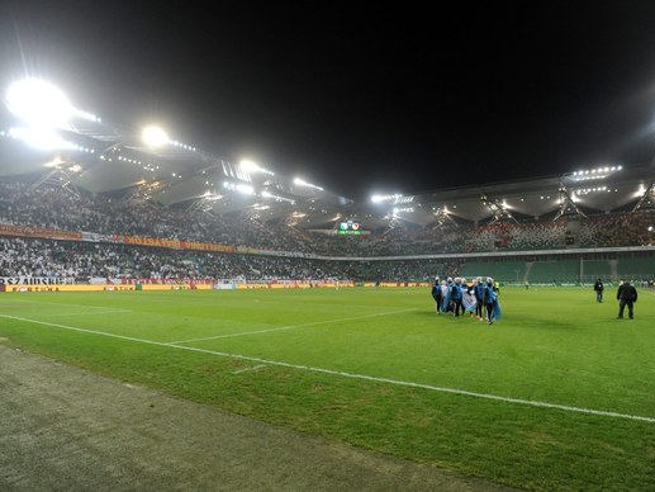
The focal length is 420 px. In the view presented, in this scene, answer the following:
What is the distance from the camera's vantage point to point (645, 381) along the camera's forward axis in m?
7.36

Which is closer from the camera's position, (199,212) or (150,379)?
(150,379)

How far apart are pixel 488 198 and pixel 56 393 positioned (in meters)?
75.8

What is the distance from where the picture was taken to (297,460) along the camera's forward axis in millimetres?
3966

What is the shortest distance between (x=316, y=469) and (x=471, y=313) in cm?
1693

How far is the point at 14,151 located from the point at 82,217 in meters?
11.5

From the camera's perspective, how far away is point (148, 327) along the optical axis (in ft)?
45.2

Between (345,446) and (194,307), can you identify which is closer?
(345,446)

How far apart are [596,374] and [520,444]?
14.5 ft

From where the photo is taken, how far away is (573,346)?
11016 millimetres

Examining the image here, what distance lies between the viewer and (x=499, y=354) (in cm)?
982

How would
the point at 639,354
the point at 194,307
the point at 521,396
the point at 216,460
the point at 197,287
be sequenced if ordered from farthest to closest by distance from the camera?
the point at 197,287 → the point at 194,307 → the point at 639,354 → the point at 521,396 → the point at 216,460

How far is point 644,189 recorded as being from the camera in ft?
219

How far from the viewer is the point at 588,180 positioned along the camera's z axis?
63.2 m

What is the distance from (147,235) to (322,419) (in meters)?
59.1

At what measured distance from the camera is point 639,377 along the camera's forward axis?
7.65 m

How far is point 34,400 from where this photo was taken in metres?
5.70

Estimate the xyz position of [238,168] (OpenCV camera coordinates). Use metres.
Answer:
(-11.83, -10.32, 54.92)

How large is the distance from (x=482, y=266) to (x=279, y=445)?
8193 cm

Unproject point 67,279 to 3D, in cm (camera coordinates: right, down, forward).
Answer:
(-2665, 344, 4150)

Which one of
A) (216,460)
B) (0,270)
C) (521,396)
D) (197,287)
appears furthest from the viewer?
(197,287)

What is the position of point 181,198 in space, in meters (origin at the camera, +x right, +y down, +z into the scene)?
(-23.86, -7.75, 67.14)

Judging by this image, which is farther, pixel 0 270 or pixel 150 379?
pixel 0 270
